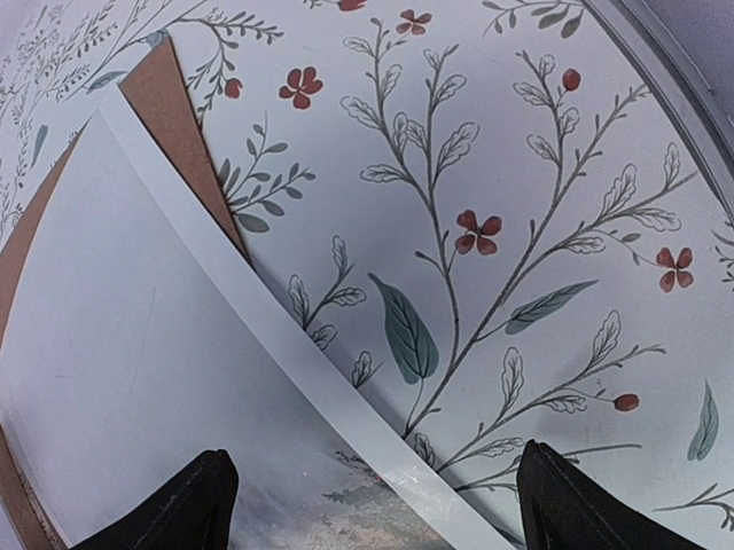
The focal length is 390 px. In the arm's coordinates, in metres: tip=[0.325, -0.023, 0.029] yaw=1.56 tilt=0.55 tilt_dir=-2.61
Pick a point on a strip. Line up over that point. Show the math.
Strip: pixel (333, 395)
Where the gripper would land: (395, 440)
Offset right in the image ≈ -0.021 m
Offset up in the image ≈ 0.013 m
Image right, in the arm's axes = (cos(yaw), sin(yaw)) = (cos(1.56), sin(1.56)) = (0.011, 1.000)
Image up, in the arm's axes = (-sin(yaw), cos(yaw)) = (-1.000, 0.011)
Move = offset right · image right + offset up · image up = -0.021 · (0.011, 1.000) + 0.013 · (-1.000, 0.011) = (-0.013, -0.021) m
Goal = tip + move = (0.325, -0.023) + (-0.013, -0.021) = (0.312, -0.044) m
Length of the move = √((-0.013)² + (-0.021)²) = 0.025 m
Already lined up (within 0.02 m)? 0.025 ≥ 0.02, so no
